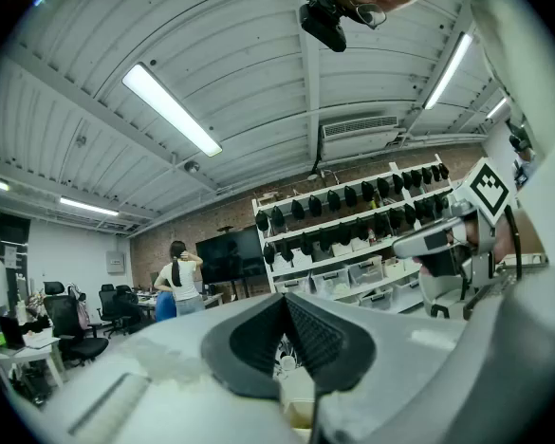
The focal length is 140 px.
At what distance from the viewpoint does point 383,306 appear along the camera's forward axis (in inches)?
50.38

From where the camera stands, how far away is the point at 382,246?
55.01 inches

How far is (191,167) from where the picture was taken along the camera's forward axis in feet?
4.957

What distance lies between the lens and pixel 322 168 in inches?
88.47

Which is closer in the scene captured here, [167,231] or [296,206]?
[296,206]

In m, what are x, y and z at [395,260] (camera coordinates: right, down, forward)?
(1.404, 0.466, 1.402)

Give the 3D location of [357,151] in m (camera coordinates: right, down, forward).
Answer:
(1.313, -1.164, 2.034)

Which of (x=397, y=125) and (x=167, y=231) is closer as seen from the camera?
(x=397, y=125)

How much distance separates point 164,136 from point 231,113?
0.869 meters

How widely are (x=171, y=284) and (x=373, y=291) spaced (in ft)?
7.467

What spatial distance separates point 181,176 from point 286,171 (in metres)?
1.814

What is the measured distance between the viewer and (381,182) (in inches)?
56.03

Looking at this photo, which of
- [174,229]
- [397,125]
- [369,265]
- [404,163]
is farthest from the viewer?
[174,229]

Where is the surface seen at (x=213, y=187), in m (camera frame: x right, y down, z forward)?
(-1.200, -0.652, 2.530)

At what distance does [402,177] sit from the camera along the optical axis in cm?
140.9

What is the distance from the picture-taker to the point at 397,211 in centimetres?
141.6

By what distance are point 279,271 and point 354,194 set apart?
4.057 feet

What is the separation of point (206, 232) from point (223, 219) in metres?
0.447

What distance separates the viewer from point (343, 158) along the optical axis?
2120mm

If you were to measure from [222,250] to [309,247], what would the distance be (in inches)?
49.77

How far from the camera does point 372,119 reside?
148.2 cm

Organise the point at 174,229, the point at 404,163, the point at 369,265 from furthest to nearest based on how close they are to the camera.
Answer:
1. the point at 174,229
2. the point at 404,163
3. the point at 369,265
